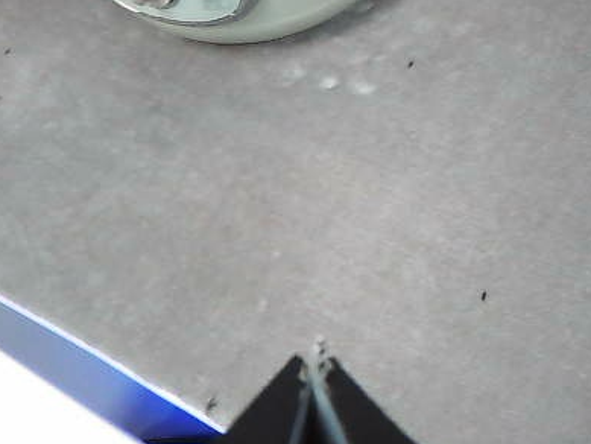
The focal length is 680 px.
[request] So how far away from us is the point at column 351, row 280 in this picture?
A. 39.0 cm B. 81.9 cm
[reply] A
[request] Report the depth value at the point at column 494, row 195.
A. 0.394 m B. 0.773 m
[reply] A
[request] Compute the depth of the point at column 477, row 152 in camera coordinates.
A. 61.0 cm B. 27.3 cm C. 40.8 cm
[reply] C
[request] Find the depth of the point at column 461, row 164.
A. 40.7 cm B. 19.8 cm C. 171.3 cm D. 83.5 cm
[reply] A
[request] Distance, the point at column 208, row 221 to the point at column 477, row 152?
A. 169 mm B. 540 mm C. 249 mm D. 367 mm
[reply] A
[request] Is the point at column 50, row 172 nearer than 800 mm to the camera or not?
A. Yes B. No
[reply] A
